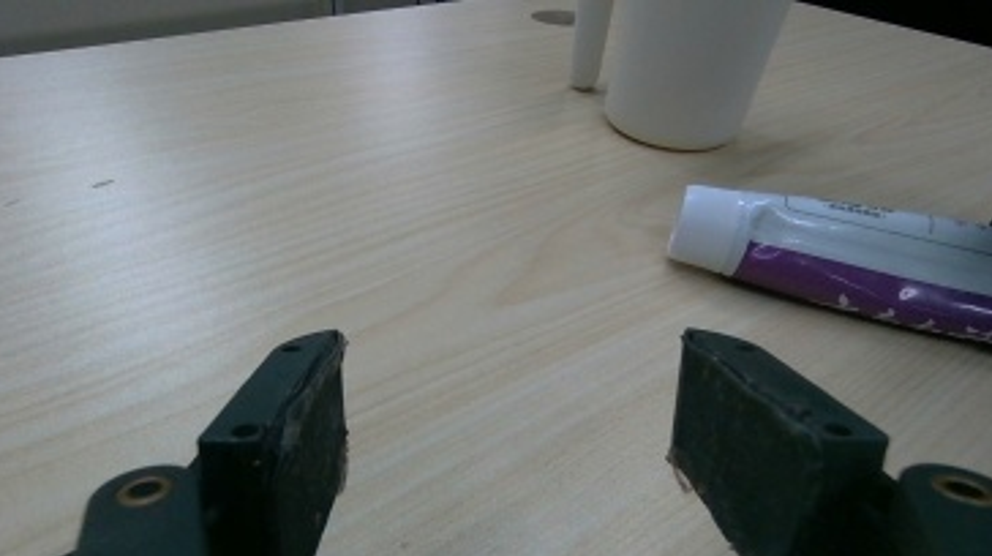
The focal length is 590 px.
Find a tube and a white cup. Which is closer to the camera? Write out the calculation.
Tube: at (930, 273), depth: about 18.6 cm
White cup: at (693, 47), depth: about 25.7 cm
Depths: 18.6 < 25.7
Closer to the camera: tube
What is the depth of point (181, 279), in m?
0.199
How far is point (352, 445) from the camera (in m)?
0.151
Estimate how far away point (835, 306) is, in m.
0.198
